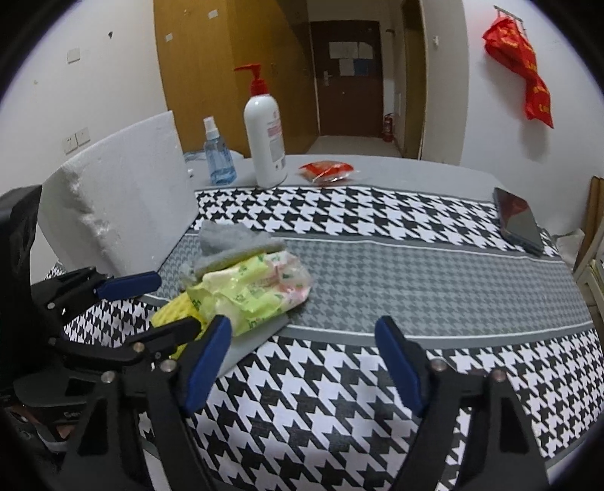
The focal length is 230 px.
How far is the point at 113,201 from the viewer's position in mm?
159

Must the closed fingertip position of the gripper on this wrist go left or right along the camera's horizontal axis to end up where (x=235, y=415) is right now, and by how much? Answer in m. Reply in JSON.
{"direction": "left", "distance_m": 0.045}

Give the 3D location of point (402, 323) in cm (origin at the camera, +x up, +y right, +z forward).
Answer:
(-5.1, 7.7, 16.0)

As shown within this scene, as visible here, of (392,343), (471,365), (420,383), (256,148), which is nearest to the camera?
(420,383)

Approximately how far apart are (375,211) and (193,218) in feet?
0.814

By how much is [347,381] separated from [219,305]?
96 mm

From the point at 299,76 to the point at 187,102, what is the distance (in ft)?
5.427

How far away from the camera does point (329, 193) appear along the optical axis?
31.8cm

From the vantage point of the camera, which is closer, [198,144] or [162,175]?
[162,175]

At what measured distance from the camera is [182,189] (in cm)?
26.9

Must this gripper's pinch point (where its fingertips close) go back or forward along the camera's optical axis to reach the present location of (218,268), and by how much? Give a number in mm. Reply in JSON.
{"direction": "forward", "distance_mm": 52}

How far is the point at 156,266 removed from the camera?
0.228 m

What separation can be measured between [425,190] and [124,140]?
0.399 meters

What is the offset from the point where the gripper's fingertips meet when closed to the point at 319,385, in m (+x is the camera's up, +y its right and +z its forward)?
(-0.047, 0.010, 0.005)

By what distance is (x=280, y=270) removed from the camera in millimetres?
158

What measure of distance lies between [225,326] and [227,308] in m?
0.029

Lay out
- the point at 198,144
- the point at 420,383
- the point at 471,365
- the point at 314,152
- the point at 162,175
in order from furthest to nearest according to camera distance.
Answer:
the point at 314,152, the point at 198,144, the point at 162,175, the point at 471,365, the point at 420,383

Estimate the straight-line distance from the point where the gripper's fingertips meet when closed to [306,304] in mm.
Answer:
55

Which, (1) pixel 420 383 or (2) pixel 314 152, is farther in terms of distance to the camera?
(2) pixel 314 152

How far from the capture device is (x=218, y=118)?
122.2cm

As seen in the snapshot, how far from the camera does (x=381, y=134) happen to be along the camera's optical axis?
126.95 inches

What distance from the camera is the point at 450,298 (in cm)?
16.9

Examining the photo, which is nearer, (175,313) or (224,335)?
(224,335)

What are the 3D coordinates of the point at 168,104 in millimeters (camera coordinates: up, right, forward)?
(1077, -951, 1167)

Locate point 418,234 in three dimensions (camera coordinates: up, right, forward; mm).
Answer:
(25, 129, 236)

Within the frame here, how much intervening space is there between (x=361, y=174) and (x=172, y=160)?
11.41 inches

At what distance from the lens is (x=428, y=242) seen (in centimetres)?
22.5
